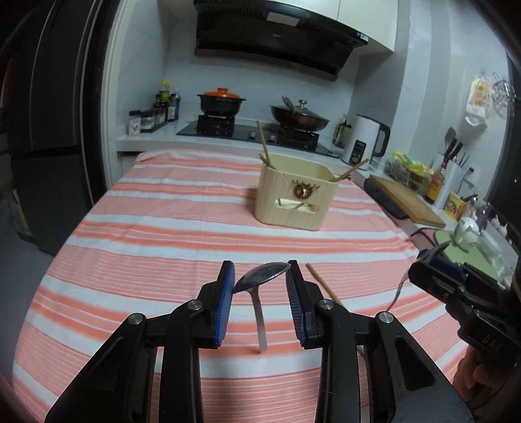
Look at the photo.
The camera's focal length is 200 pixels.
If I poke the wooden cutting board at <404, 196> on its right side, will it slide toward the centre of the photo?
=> yes
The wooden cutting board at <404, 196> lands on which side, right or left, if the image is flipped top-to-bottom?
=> right
